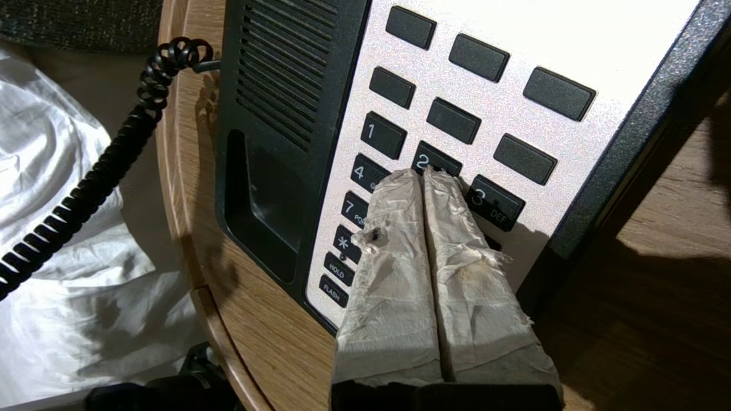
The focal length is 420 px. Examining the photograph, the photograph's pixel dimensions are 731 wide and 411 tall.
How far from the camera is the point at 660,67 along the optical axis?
82mm

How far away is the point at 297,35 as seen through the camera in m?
0.142

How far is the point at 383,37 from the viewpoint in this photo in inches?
4.78

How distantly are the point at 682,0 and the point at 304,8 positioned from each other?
10.3 centimetres

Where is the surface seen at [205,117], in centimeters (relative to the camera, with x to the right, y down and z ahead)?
(-9.2, -5.1, 24.7)

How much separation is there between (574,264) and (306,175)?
0.307 ft

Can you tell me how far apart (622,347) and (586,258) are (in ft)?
0.105

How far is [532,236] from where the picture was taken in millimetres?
108

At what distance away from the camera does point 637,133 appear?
0.285 feet

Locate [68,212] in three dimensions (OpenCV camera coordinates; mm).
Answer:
(-143, 3, 207)

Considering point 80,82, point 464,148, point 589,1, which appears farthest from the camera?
point 80,82

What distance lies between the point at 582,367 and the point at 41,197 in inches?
22.46

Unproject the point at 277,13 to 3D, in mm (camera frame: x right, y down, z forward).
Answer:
(-30, -65, 144)

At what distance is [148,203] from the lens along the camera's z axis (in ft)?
1.899

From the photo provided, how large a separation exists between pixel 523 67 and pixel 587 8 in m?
0.017

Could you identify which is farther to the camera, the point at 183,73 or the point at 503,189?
the point at 183,73

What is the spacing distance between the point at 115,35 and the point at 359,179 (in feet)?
1.544

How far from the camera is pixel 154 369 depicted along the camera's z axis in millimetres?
690

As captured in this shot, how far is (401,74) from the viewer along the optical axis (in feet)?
0.396

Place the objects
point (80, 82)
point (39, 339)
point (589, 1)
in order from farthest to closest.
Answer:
1. point (39, 339)
2. point (80, 82)
3. point (589, 1)

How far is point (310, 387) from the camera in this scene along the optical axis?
0.239 m

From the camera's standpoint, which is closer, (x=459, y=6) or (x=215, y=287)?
(x=459, y=6)

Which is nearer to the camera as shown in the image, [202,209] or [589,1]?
[589,1]
